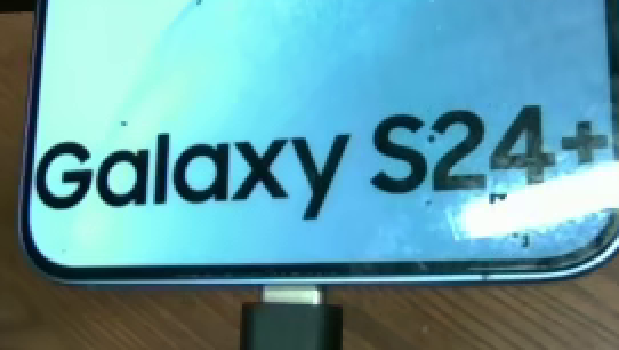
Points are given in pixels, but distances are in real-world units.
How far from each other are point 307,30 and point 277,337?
0.034 meters

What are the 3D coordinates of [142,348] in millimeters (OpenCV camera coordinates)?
(-78, 81, 343)

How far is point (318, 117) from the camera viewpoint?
0.080 m

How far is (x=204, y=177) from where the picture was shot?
81 millimetres

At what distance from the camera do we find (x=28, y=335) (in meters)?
0.360

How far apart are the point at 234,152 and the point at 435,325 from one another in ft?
0.823

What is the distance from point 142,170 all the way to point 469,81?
0.120 ft

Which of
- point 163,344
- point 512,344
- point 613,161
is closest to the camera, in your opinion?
point 613,161

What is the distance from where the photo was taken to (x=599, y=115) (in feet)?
0.243

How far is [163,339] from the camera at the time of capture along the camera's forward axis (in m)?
0.342

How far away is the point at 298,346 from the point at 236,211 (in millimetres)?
16

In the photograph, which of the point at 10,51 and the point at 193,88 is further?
the point at 10,51

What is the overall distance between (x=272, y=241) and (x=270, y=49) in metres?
0.021

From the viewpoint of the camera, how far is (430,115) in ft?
0.253

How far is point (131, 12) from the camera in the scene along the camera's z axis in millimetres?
87

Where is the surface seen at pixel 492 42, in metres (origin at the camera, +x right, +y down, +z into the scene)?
(0.019, -0.014, 0.078)

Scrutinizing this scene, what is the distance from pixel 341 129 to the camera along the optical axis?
7.9cm

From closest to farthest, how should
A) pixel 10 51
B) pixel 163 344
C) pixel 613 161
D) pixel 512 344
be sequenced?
pixel 613 161
pixel 512 344
pixel 163 344
pixel 10 51

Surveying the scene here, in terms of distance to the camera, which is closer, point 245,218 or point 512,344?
point 245,218

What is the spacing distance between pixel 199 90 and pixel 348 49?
0.017 metres

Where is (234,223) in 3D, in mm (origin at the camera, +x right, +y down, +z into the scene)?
(-8, 5, 79)

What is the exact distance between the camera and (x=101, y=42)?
88 mm
